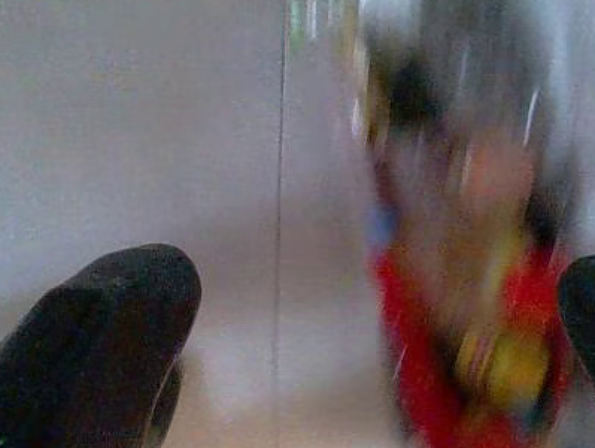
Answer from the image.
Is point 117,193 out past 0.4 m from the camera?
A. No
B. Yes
B
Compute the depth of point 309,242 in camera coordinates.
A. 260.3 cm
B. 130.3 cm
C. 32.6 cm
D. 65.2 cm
D
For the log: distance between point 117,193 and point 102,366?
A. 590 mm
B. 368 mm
A
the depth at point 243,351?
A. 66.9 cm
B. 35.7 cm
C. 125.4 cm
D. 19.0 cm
A
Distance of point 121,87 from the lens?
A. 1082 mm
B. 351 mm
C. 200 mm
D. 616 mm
D
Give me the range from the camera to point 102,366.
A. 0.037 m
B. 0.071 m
B
